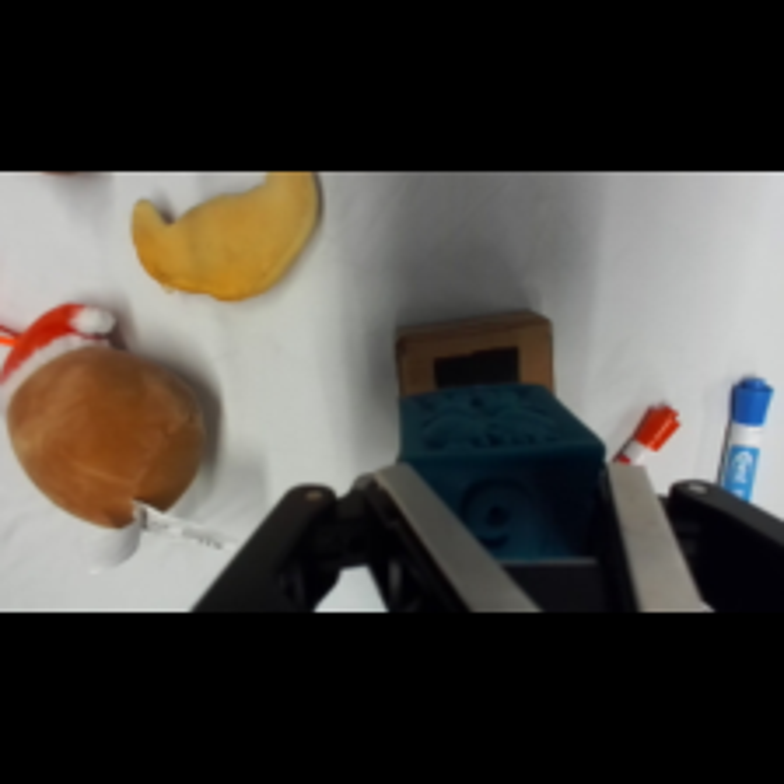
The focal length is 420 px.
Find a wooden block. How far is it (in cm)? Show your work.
Pixel: (495, 348)
Endpoints: (397, 355), (551, 351)
Apparent span = sqrt((551 - 397)**2 + (355 - 351)**2) = 154 px
True span ~ 8.4 cm
Distance from the camera = focal length * true span / apparent span = 420 * 8.4 / 154 = 22.9 cm
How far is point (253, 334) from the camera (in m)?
0.269
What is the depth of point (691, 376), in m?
0.277
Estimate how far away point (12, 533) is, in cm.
31.5
